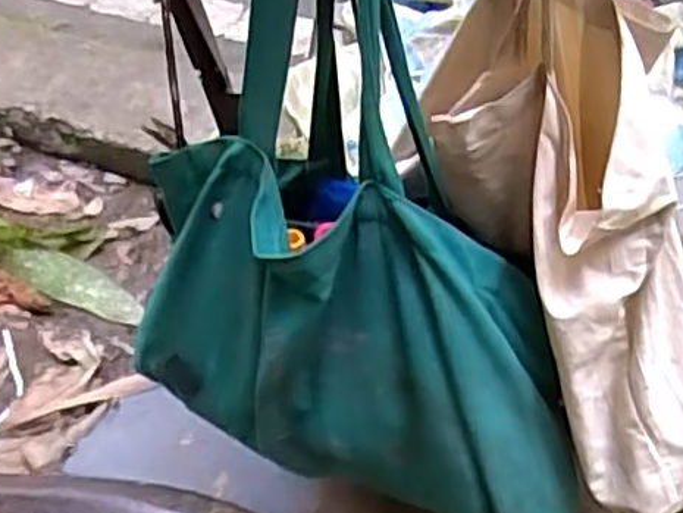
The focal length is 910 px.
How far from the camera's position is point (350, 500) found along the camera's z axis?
1063mm

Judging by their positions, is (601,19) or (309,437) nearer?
(601,19)

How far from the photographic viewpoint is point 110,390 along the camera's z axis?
47.34 inches

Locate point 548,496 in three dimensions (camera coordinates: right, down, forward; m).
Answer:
(0.165, 0.190, 0.728)

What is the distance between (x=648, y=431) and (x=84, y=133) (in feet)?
3.587

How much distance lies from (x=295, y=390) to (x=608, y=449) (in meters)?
0.257

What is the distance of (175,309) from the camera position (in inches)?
31.75

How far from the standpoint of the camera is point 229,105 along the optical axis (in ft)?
2.543

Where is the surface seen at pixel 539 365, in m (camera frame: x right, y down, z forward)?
(0.159, 0.087, 0.724)

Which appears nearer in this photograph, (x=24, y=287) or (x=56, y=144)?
(x=24, y=287)

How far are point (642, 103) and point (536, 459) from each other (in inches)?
11.62

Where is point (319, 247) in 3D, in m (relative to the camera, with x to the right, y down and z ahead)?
(-0.014, -0.007, 0.621)

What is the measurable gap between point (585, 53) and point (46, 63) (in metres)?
1.206

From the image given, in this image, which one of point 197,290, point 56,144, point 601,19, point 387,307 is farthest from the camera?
point 56,144

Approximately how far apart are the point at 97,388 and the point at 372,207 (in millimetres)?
701

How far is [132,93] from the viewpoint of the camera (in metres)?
1.512

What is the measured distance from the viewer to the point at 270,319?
27.27 inches

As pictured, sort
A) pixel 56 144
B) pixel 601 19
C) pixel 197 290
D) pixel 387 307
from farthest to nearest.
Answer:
pixel 56 144 → pixel 197 290 → pixel 387 307 → pixel 601 19

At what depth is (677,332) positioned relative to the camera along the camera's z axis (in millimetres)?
656

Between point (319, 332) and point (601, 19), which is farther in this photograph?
point (319, 332)

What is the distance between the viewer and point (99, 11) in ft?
6.192

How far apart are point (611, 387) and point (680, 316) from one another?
0.077 m

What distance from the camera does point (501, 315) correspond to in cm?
69.5
